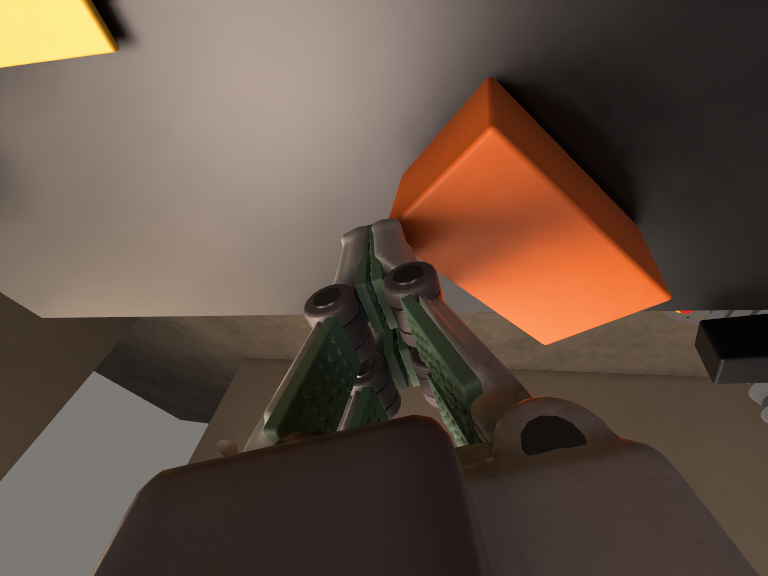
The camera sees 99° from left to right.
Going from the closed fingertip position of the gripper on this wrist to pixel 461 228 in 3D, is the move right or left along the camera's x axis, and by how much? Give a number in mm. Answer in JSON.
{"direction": "right", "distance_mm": 29}

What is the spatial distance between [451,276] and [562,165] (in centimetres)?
6.3

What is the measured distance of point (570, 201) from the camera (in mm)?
114

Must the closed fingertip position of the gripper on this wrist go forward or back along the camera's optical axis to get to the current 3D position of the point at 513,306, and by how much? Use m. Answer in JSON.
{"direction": "forward", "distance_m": 0.022}

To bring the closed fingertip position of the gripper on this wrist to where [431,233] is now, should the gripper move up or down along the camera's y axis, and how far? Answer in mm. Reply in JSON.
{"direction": "up", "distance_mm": 24}

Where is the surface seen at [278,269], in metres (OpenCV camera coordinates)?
(-0.081, -0.014, 0.253)

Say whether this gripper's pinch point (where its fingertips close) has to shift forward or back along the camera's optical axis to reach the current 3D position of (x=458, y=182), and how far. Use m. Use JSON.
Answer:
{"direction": "back", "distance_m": 0.020}

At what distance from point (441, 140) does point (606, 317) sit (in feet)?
0.362

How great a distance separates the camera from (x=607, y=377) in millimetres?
1621

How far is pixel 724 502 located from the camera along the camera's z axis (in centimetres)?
121.6

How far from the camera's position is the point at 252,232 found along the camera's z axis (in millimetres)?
228

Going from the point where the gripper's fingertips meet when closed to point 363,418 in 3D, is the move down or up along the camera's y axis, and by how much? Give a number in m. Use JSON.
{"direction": "down", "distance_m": 0.036}

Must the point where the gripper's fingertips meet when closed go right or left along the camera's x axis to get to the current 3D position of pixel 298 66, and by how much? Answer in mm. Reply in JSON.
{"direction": "left", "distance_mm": 40}

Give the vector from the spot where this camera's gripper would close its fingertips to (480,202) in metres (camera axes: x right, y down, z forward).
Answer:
(0.033, -0.033, -0.016)

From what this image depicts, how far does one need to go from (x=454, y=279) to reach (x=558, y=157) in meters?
0.065

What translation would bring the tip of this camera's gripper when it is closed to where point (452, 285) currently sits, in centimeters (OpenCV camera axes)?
(4.6, -0.4, 9.2)

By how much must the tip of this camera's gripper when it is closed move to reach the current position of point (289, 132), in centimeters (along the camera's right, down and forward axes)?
(-5.0, -8.2, 3.2)

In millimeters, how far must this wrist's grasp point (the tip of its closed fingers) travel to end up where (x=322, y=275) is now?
122

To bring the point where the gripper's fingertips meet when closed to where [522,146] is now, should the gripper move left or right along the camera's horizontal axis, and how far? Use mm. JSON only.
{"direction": "right", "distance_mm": 44}

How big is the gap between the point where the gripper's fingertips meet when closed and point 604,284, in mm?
91
